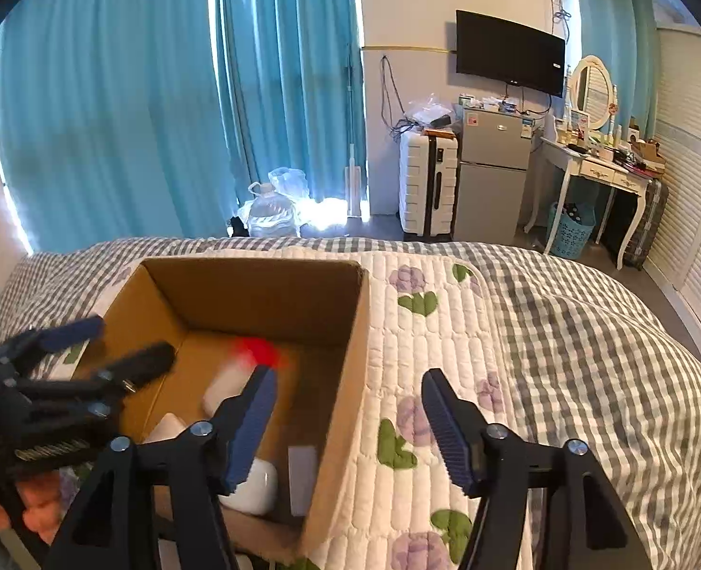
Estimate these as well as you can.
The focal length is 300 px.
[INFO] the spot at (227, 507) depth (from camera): 17.4 centimetres
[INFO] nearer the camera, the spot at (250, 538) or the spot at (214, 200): the spot at (250, 538)
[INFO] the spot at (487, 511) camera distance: 4.6 centimetres
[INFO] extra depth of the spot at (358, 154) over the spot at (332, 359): 152.8 centimetres
